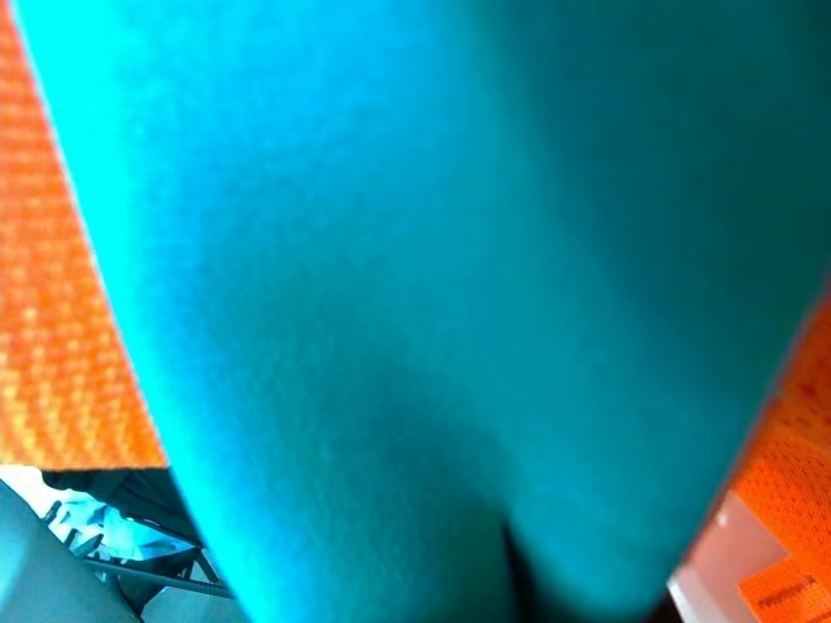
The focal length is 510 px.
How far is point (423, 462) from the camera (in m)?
0.06
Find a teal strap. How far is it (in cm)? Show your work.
Pixel: (417, 284)
Edge pixels: (114, 311), (809, 311)
Size in pixels = 809 - 114 = 695 px
Physical size: about 8.3 cm
Distance = focal length * physical size / size in pixels = 510 * 8.3 / 695 = 6.1 cm
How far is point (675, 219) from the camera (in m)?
0.06
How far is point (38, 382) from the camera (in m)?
0.07
